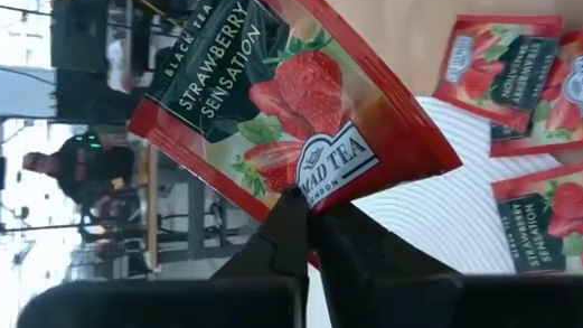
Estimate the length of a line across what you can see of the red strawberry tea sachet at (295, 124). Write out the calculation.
Physical span ≈ 6.1 cm
Endpoints: (239, 206), (357, 36)
Apparent span = √((357 − 239)² + (206 − 36)²) = 207 px
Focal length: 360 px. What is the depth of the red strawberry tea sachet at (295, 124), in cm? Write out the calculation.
Depth = focal length × physical span / apparent span = 360 × 6.1 / 207 = 10.6 cm
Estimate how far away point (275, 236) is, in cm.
7.3
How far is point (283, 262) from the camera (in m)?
0.063
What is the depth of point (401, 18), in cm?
31.3
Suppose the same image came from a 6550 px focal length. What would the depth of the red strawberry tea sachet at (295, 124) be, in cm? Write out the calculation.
Depth = focal length × physical span / apparent span = 6550 × 6.1 / 207 = 193.0 cm
